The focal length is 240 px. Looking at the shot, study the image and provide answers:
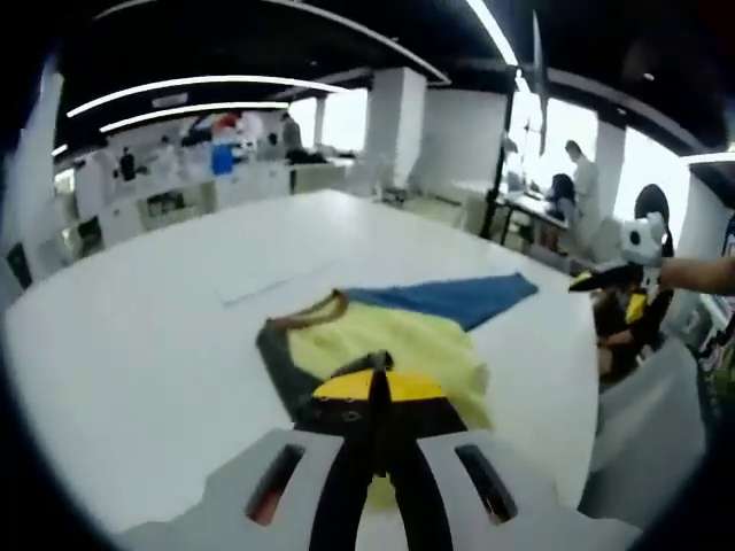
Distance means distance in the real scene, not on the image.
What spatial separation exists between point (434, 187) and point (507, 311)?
187.37 inches

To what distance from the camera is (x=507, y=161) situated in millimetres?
834

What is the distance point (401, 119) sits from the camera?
12.409 feet

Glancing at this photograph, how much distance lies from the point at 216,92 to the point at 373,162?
4992 mm

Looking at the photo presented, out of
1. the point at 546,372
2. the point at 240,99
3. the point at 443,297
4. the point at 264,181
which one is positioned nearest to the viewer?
the point at 546,372

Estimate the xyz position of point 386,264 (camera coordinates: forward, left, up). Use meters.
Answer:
(0.547, -0.021, 0.016)

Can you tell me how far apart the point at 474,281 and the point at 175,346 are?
1.899ft

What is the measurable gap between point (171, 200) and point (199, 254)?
4.432m

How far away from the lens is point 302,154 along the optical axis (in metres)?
2.648

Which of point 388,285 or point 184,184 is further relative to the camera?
point 184,184

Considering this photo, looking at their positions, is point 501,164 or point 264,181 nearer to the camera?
point 501,164

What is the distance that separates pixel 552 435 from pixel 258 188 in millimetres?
2574

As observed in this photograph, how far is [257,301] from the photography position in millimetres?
382

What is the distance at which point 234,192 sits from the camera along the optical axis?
192.2cm

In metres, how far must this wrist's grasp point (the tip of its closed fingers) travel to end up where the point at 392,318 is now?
0.253

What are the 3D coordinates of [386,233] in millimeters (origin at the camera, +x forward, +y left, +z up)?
(722, -28, 114)

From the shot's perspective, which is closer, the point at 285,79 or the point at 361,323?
the point at 361,323

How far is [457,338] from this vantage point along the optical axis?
336mm

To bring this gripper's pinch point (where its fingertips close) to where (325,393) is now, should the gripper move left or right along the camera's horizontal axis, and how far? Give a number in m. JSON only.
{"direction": "left", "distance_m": 0.018}

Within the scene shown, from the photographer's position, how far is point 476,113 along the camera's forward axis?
373.1cm

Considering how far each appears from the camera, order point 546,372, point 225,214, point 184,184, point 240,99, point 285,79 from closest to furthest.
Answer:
1. point 546,372
2. point 225,214
3. point 184,184
4. point 285,79
5. point 240,99

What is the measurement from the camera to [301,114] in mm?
5248

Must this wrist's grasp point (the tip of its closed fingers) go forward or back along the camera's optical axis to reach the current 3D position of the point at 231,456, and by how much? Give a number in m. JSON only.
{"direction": "forward", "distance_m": 0.033}

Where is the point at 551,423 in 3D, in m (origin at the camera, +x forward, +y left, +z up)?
(0.210, -0.227, -0.196)

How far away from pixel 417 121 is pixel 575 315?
4726mm

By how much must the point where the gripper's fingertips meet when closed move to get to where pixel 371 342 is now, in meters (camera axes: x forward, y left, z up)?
(0.200, 0.005, -0.046)

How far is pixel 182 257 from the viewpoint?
472mm
